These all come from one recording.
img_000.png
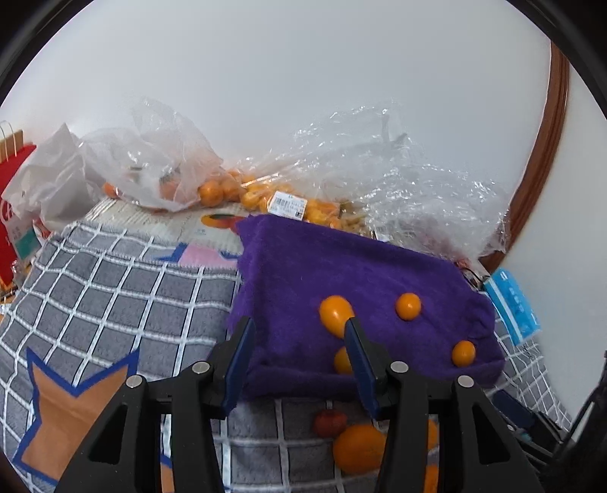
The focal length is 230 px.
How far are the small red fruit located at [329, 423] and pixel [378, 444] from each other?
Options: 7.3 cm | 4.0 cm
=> 4.0 cm
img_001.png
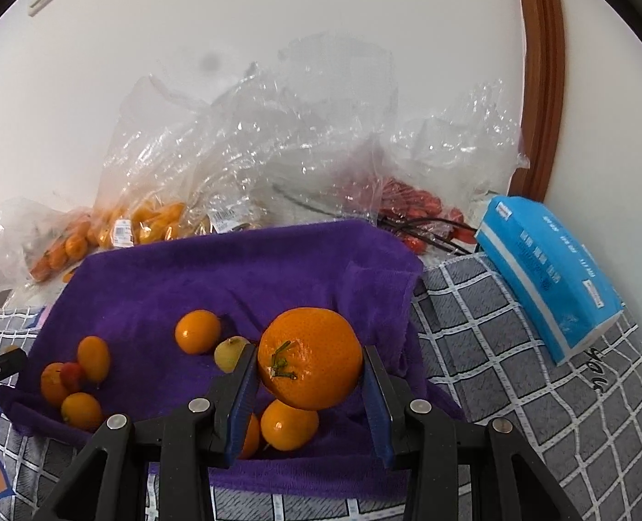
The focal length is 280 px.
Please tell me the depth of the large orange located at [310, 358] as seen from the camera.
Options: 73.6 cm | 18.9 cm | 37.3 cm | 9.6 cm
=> 9.6 cm
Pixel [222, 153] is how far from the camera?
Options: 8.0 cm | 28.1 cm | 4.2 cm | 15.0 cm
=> 28.1 cm
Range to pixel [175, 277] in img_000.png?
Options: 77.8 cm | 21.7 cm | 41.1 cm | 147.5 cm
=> 21.7 cm
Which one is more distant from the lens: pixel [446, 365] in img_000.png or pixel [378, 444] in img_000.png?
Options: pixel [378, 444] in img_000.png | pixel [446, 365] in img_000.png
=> pixel [446, 365] in img_000.png
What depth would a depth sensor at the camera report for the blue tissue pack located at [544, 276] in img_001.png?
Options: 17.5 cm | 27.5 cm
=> 17.5 cm
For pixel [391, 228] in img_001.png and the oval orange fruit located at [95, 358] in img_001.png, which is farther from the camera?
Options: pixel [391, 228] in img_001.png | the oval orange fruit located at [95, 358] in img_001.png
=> pixel [391, 228] in img_001.png
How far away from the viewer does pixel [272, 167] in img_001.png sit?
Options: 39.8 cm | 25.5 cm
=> 25.5 cm
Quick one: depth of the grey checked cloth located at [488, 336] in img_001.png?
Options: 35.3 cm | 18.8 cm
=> 18.8 cm
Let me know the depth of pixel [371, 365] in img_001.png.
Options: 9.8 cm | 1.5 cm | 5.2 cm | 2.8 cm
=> 9.8 cm
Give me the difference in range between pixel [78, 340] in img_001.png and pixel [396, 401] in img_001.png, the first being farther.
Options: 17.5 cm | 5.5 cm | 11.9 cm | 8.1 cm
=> 11.9 cm
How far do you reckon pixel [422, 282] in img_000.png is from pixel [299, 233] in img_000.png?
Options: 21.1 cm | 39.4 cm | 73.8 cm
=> 21.1 cm
